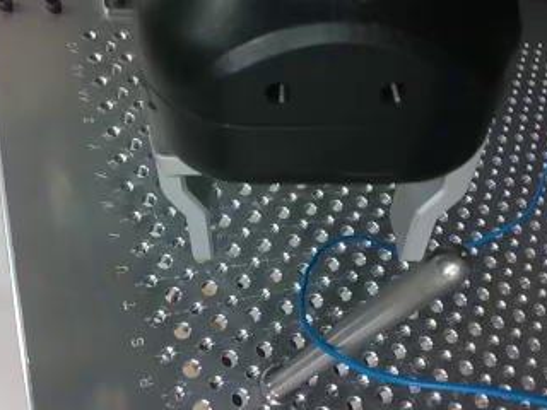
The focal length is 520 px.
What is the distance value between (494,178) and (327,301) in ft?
0.626

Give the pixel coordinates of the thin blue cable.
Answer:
[305, 296]

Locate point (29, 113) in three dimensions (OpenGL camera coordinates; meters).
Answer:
(-0.141, 0.053, -0.303)

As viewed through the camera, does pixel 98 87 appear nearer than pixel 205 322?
No

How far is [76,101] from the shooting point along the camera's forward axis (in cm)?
31.8

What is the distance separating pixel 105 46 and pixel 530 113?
1.187 ft

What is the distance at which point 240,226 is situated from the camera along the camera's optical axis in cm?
31.0

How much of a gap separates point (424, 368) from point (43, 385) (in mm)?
205

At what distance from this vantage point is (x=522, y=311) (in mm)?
348

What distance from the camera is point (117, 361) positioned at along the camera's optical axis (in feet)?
0.814

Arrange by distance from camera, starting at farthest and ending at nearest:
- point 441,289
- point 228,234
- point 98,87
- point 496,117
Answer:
1. point 496,117
2. point 98,87
3. point 228,234
4. point 441,289

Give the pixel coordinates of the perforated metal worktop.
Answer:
(55,212)

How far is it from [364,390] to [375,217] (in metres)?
0.115

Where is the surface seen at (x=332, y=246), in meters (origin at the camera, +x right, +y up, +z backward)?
(0.037, -0.026, -0.325)

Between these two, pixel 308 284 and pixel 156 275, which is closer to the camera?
pixel 156 275

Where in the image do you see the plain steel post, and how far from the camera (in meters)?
(366,322), 0.177 meters

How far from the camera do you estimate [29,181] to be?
28.1 centimetres

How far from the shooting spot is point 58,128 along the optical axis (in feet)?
0.998

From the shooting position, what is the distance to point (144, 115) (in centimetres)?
32.9

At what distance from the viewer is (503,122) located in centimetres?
44.9
